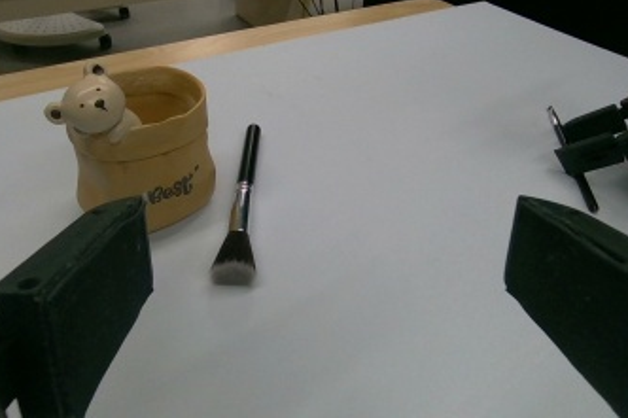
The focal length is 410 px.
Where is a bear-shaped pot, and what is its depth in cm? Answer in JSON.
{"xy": [142, 154], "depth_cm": 21.6}
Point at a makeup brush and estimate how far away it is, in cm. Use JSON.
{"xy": [233, 263], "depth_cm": 22.6}
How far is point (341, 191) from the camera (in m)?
0.30
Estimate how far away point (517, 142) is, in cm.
35.5
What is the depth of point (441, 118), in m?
0.38
